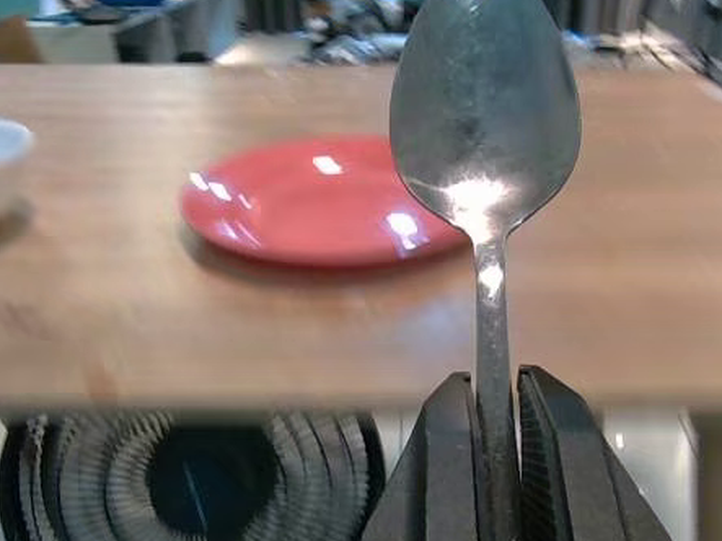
- What is the depth value of the shiny metal spoon seen at column 483, row 105? Reply in plain English.
- About 126 mm from the camera.
- From where this photo was taken, how far away is the spot at column 162, row 460? Reply in plain English.
- Approximately 640 mm.
- What is the distance between the shiny metal spoon seen at column 483, row 105 and the spot at column 168, row 326, measured point to point? Reply in plain English.
- About 232 mm.
- Depth to the spot at column 308, row 362, please. Reply in plain English.
- 293 mm or so.
- What's the difference between how far the spot at column 168, row 326 is and how far the spot at column 582, row 426 is from the camera? Reply in plain English.
- Roughly 240 mm.
- Determine whether the spot at column 631, row 380 or the spot at column 338, row 494 is closer to the camera. Reply in plain English.
- The spot at column 631, row 380 is nearer the lens.
